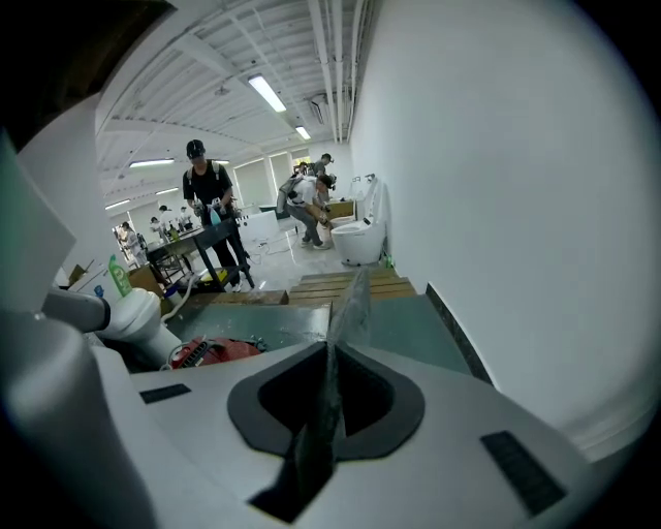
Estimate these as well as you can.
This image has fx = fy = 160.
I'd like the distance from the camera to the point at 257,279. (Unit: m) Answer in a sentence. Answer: Relative to the camera, the point at 257,279 sits at a depth of 1.97 m.
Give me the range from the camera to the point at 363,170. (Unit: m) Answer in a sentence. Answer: The picture puts the point at 363,170 at a depth of 2.86 m.
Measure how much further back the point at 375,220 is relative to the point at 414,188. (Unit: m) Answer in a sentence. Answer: The camera's distance to the point at 375,220 is greater than its distance to the point at 414,188 by 0.77 m.
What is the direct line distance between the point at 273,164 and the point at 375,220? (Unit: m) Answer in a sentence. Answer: The straight-line distance between the point at 273,164 and the point at 375,220 is 4.74 m.
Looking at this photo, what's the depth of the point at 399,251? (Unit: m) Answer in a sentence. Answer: The distance between the lens and the point at 399,251 is 1.39 m.
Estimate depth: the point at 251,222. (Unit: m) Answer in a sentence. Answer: Looking through the camera, the point at 251,222 is about 3.50 m away.
